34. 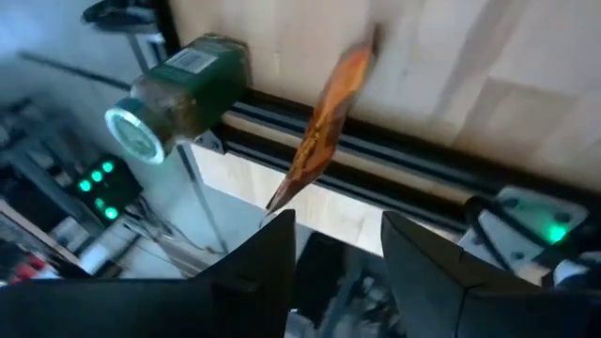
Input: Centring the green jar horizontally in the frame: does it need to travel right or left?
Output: Right
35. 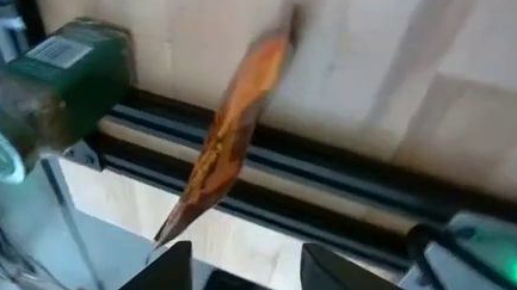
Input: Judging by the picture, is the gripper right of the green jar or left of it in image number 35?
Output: Right
